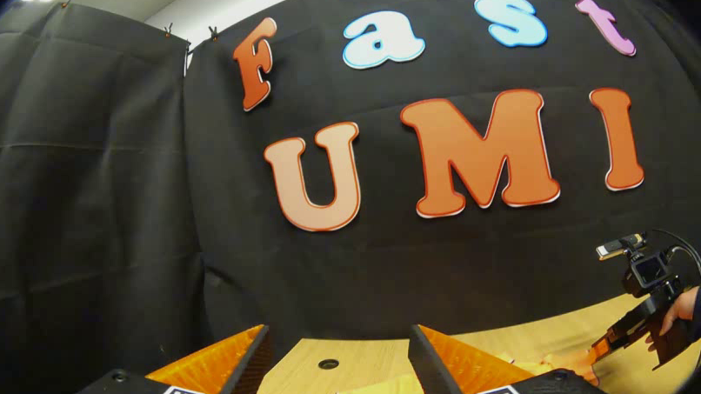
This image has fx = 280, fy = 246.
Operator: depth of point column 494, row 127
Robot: 23.9in.
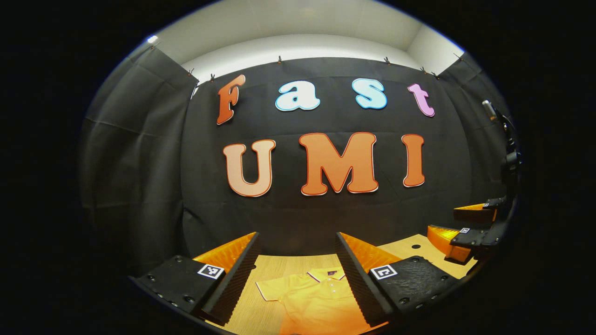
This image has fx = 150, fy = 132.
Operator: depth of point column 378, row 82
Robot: 27.5in.
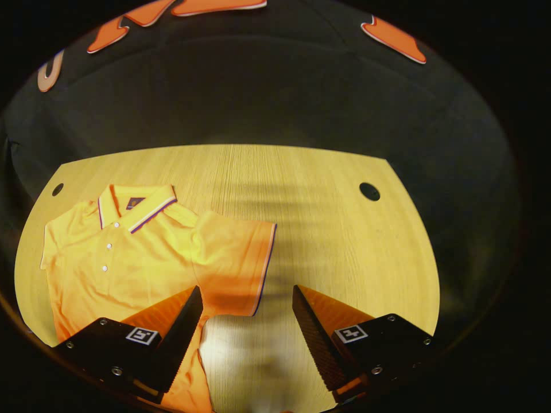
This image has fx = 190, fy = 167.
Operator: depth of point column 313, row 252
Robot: 10.2in.
